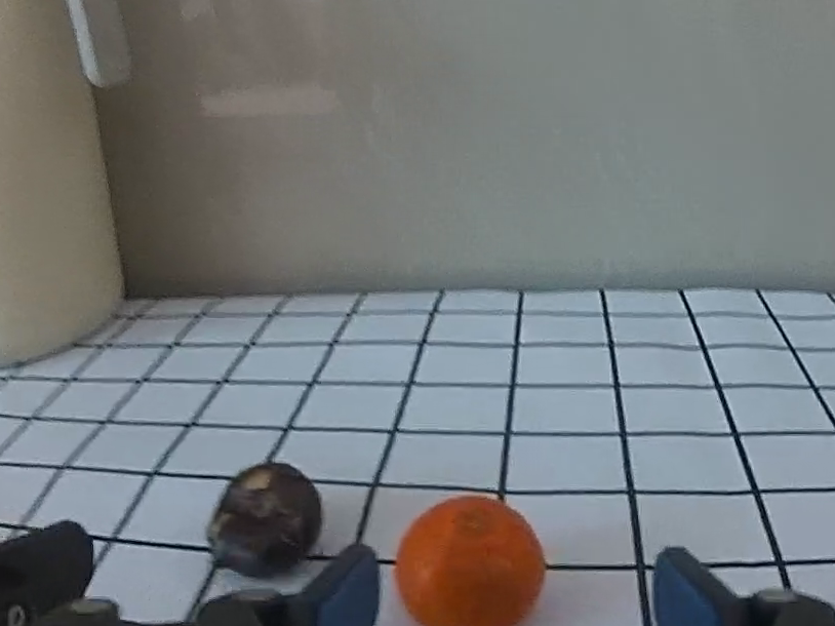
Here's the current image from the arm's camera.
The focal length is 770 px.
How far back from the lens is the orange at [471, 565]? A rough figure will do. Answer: It's about 20 centimetres away.
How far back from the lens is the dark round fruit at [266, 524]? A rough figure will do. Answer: It's about 23 centimetres away.
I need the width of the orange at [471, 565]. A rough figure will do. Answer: roughly 4 centimetres
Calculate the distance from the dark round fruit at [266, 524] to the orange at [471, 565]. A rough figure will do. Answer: The distance is about 7 centimetres.
